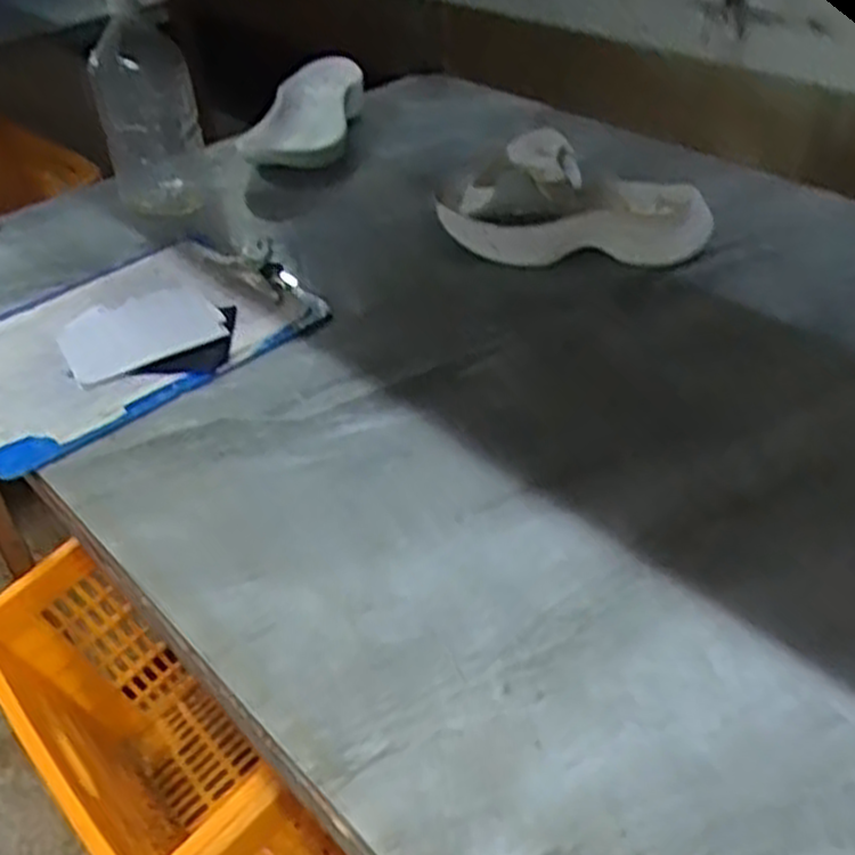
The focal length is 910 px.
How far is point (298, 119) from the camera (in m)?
1.07
